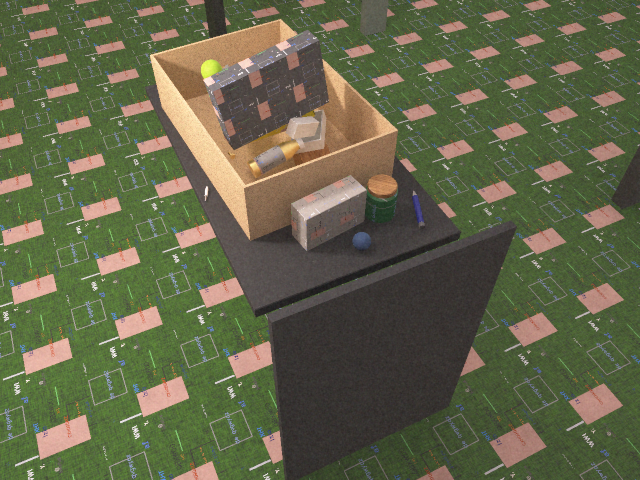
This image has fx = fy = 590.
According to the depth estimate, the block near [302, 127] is 1.42 m from the camera.
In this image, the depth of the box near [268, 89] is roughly 1.35 m.
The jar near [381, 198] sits 1.36 m from the camera.
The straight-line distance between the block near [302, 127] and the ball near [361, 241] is 0.32 m.
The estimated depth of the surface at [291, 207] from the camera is 1.32 m.
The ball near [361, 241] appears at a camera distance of 1.33 m.
